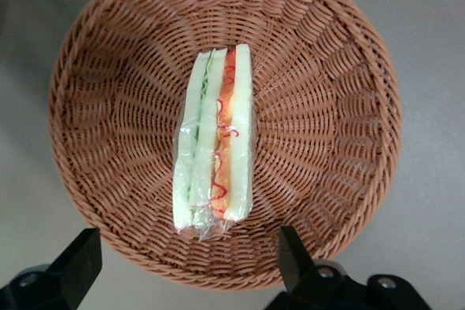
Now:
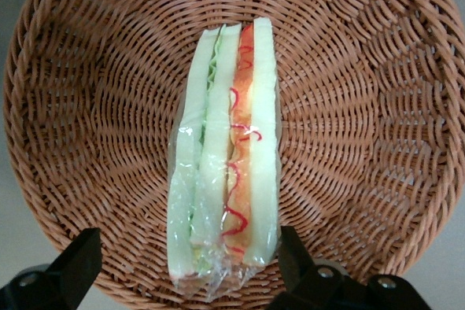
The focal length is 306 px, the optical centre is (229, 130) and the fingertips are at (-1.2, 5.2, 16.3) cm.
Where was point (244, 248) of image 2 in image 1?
[224, 208]
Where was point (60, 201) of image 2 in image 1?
[90, 186]
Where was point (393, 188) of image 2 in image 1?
[347, 173]
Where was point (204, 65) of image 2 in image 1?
[198, 81]
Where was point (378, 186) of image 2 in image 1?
[338, 172]
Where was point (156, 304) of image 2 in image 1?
[165, 266]
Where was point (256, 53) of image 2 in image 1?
[236, 72]
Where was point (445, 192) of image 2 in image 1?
[381, 175]
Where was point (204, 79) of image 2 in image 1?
[199, 92]
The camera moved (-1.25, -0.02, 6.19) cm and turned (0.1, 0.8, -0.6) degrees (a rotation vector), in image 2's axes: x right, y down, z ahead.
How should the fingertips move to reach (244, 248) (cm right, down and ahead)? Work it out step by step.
In image 1: (224, 208)
Lens distortion: small
Corrected for the turn = (224, 208) rotated by (-0.1, -0.8, 0.6) degrees = (219, 209)
Shift in y = 209 − 248 = -39 px
Pixels from centre = 209 − 130 = 79 px
Depth = (focal length × move down − pixels from centre × move ahead) / shift = (306 × (-0.02) − 79 × 6.19) / (-39) = (-6.12 − 489.01) / (-39) = -495.13 / (-39) = 12.7 cm
Right of the camera = (x − centre x) × depth / focal length = (244 − 229) × 12.7 / 306 = 0.6 cm
Down from the camera = (y − centre y) × depth / focal length = (248 − 130) × 12.7 / 306 = 4.9 cm
Offset = (right, down, depth) − fingertips = (0.6, 4.9, 12.7) − (-1.2, 5.2, 16.3) = (1.8, -0.3, -3.6) cm
Would closing now pinch that exact spot? maybe
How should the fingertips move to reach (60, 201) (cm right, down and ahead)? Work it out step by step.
In image 1: (90, 186)
Lens distortion: small
Corrected for the turn = (90, 186) rotated by (-0.1, -0.8, 0.6) degrees = (84, 185)
Shift in x = 84 − 60 = 24 px
Pixels from centre = 84 − 229 = -145 px
Depth = (focal length × move right − pixels from centre × move ahead) / shift = (306 × (-1.25) − (-145) × 6.19) / 24 = (-382.5 − (-897.55)) / 24 = 515.05 / 24 = 21.5 cm
Right of the camera = (x − centre x) × depth / focal length = (60 − 229) × 21.5 / 306 = -11.9 cm
Down from the camera = (y − centre y) × depth / focal length = (201 − 130) × 21.5 / 306 = 5.0 cm
Offset = (right, down, depth) − fingertips = (-11.9, 5.0, 21.5) − (-1.2, 5.2, 16.3) = (-10.7, -0.2, 5.2) cm
Would closing now pinch that exact spot? no
